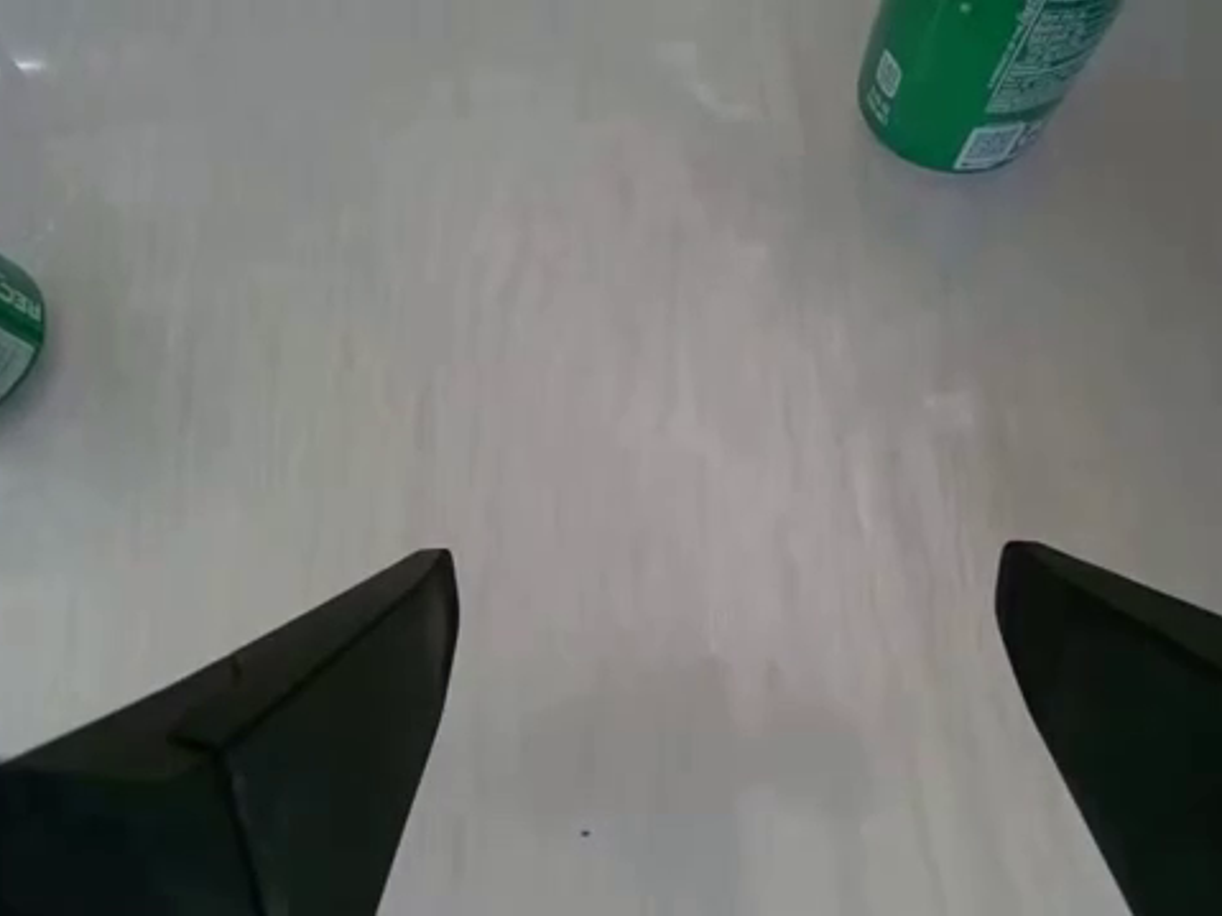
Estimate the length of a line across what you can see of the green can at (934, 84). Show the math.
Physical size ≈ 6.5 cm
Opposite edges: (861, 84), (1067, 84)
Size in pixels = 1067 - 861 = 206 px
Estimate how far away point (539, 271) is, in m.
0.281
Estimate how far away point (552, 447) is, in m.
0.263
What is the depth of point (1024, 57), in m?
0.226
